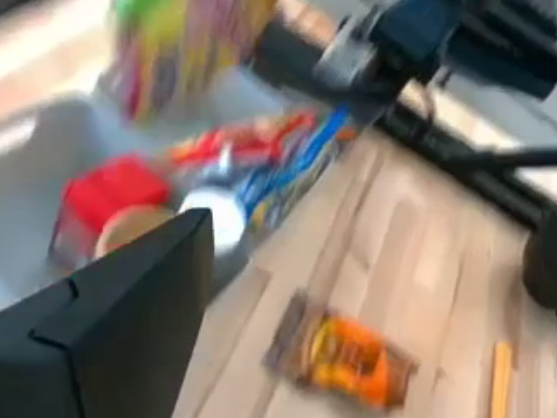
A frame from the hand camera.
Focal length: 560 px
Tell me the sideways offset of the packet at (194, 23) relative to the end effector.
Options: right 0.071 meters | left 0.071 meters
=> left 0.071 meters
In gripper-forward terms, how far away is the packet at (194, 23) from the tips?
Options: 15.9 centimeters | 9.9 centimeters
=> 15.9 centimeters
